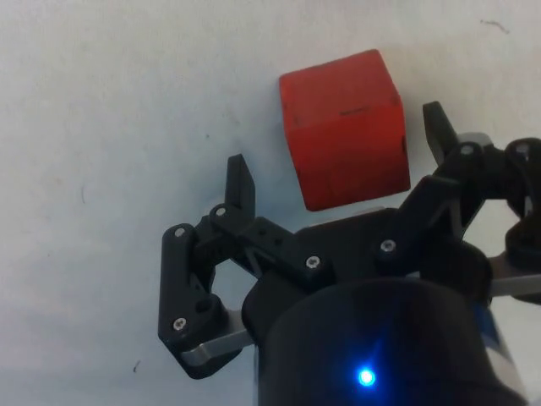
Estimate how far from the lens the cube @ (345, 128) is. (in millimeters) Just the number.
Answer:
211
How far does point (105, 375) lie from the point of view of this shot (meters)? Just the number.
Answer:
0.413
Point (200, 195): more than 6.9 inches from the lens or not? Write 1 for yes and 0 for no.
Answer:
1
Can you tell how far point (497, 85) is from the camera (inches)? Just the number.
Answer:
10.2
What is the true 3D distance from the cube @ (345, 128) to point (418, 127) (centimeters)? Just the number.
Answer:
8.0
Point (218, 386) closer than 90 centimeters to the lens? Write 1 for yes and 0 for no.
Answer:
1
